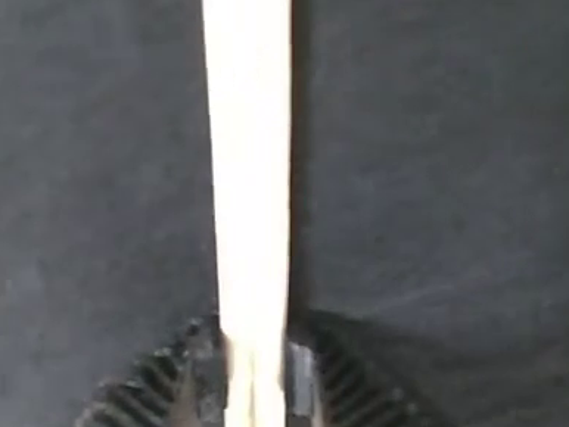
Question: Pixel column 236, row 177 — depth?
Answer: Close to 4.2 inches.

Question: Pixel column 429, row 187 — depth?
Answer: Close to 4.2 inches.

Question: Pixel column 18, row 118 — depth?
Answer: Close to 4.2 inches.

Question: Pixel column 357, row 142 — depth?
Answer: Close to 4.1 inches.

